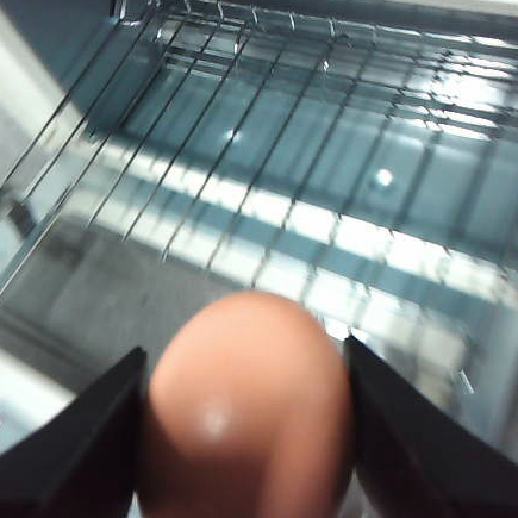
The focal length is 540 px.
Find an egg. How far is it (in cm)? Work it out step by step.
Position in the image: (247, 419)
Edge pixels: (145, 404), (350, 404)
Size in pixels = 350 - 145 = 205 px
Real size ≈ 3.8 cm
Depth = focal length * real size / size in pixels = 540 * 3.8 / 205 = 10.0 cm
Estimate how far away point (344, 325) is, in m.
0.286
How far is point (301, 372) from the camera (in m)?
0.098
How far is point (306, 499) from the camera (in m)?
0.091
